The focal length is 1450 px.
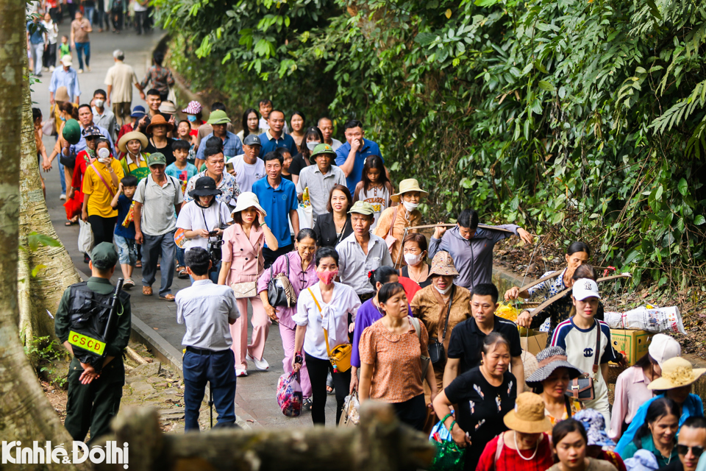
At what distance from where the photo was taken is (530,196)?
65.0 feet

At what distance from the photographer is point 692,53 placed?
1467cm

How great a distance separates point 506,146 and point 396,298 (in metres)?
8.78

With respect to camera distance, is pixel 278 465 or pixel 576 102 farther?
pixel 576 102

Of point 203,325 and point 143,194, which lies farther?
point 143,194

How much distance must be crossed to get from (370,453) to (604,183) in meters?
14.3

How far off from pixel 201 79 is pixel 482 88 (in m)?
18.2

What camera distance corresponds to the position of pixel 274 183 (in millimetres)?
17156

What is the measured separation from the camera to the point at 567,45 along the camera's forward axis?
16734mm

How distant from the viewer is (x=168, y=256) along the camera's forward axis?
19.1 meters

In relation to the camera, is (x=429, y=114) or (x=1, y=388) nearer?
(x=1, y=388)

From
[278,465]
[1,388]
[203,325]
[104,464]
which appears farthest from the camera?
[203,325]

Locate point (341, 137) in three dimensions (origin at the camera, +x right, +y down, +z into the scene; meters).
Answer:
(-0.23, -1.95, 29.06)

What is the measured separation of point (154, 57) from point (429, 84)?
9.99 meters

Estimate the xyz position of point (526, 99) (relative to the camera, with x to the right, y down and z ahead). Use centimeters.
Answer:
(215, -168, 1795)

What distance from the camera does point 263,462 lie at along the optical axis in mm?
3574

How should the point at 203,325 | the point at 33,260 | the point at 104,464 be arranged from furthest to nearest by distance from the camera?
the point at 33,260, the point at 203,325, the point at 104,464

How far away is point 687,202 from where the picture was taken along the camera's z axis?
15289 mm

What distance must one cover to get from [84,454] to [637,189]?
906 cm

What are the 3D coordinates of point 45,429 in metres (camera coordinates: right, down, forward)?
(-1.77, 1.12, 8.39)

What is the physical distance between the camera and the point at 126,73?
104 ft

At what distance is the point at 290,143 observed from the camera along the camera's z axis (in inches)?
871

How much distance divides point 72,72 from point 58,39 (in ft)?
58.2
